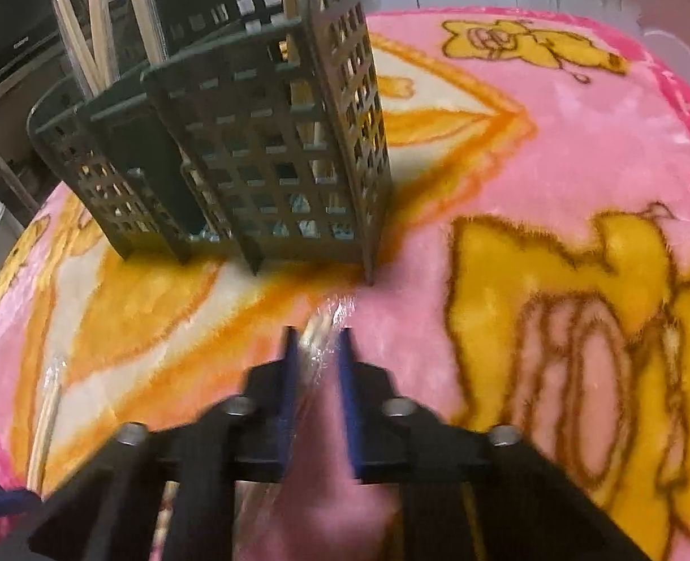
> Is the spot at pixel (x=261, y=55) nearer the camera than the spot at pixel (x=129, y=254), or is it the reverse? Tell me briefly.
The spot at pixel (x=261, y=55), by the look of it.
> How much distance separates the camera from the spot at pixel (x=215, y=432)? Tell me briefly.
6.9 cm.
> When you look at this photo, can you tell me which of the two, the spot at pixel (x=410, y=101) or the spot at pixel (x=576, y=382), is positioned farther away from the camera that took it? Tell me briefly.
The spot at pixel (x=410, y=101), it's more distant.
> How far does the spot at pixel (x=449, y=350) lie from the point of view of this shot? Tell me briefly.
The depth is 12.6 cm.
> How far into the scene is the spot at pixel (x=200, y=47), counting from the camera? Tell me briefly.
8.1 cm.
